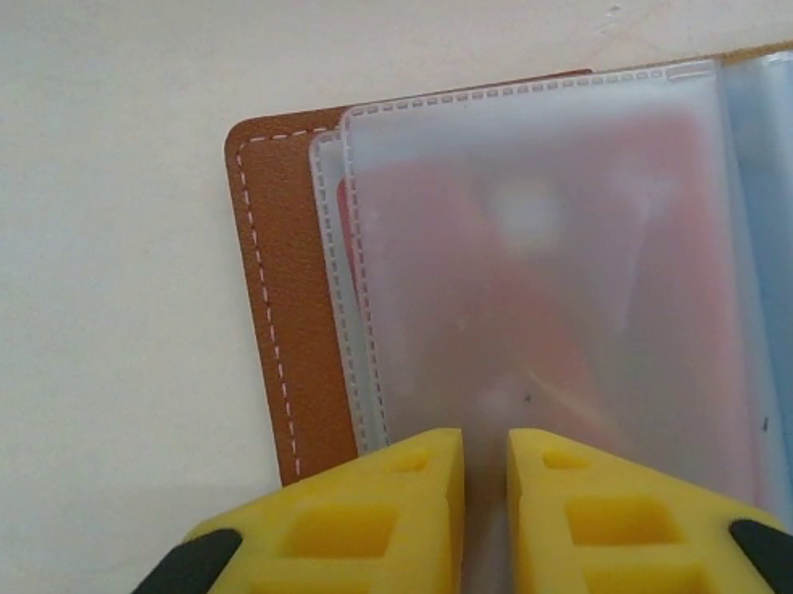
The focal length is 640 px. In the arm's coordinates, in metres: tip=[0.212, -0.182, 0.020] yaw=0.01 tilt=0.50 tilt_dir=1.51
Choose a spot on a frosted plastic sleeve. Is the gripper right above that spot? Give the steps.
Frosted plastic sleeve: at (539, 274)
Going straight down, the gripper lands at: (485, 460)
Offset right in the image ≈ 0.008 m
Offset up in the image ≈ 0.028 m
Image right, in the arm's axes = (cos(yaw), sin(yaw)) = (cos(0.01), sin(0.01)) = (1.000, 0.010)
Image up, in the arm's axes = (-sin(yaw), cos(yaw)) = (-0.010, 1.000)
Move = offset right * image right + offset up * image up = 0.008 * (1.000, 0.010) + 0.028 * (-0.010, 1.000) = (0.008, 0.028) m
Target = tip + move = (0.212, -0.182) + (0.008, 0.028) = (0.220, -0.154) m
Length of the move = sqrt(0.008^2 + 0.028^2) = 0.029 m
Lined up (within 0.02 m)? 0.029 >= 0.02, so no
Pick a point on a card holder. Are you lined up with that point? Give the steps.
Card holder: at (273, 306)
Going straight down, the gripper lands at: (485, 460)
Offset right in the image ≈ -0.032 m
Offset up in the image ≈ 0.023 m
Image right, in the arm's axes = (cos(yaw), sin(yaw)) = (cos(0.01), sin(0.01)) = (1.000, 0.010)
Image up, in the arm's axes = (-sin(yaw), cos(yaw)) = (-0.010, 1.000)
Move = offset right * image right + offset up * image up = -0.032 * (1.000, 0.010) + 0.023 * (-0.010, 1.000) = (-0.032, 0.023) m
Target = tip + move = (0.212, -0.182) + (-0.032, 0.023) = (0.180, -0.159) m
Length of the move = sqrt((-0.032)^2 + 0.023^2) = 0.039 m
Lined up (within 0.02 m)? 0.039 >= 0.02, so no
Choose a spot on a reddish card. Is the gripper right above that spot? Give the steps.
Reddish card: at (603, 226)
Going straight down, the gripper lands at: (485, 460)
Offset right in the image ≈ 0.017 m
Offset up in the image ≈ 0.035 m
Image right, in the arm's axes = (cos(yaw), sin(yaw)) = (cos(0.01), sin(0.01)) = (1.000, 0.010)
Image up, in the arm's axes = (-sin(yaw), cos(yaw)) = (-0.010, 1.000)
Move = offset right * image right + offset up * image up = 0.017 * (1.000, 0.010) + 0.035 * (-0.010, 1.000) = (0.017, 0.035) m
Target = tip + move = (0.212, -0.182) + (0.017, 0.035) = (0.229, -0.147) m
Length of the move = sqrt(0.017^2 + 0.035^2) = 0.039 m
Lined up (within 0.02 m)? 0.039 >= 0.02, so no
